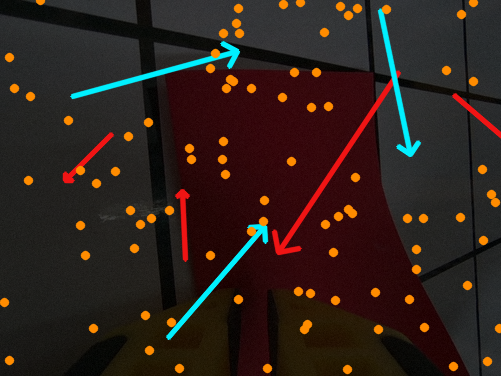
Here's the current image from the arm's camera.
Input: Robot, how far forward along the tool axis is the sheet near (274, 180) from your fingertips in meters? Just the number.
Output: 0.027
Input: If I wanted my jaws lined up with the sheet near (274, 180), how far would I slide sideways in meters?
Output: 0.007 to the right
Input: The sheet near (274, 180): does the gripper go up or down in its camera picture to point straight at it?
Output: up
